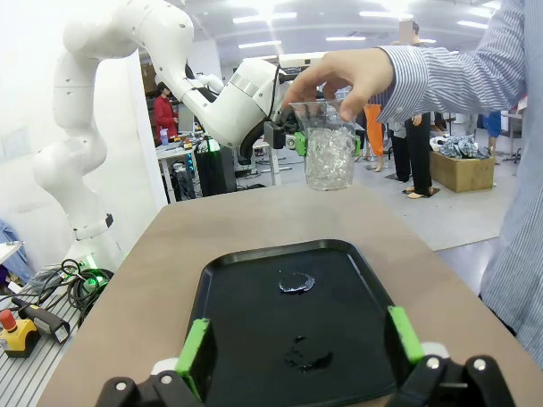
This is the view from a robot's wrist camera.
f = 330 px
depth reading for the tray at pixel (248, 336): 36.5 cm.
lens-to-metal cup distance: Metal cup not visible.
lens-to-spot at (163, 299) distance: 47.4 cm.
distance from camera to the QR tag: QR tag not visible.
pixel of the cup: (327, 156)
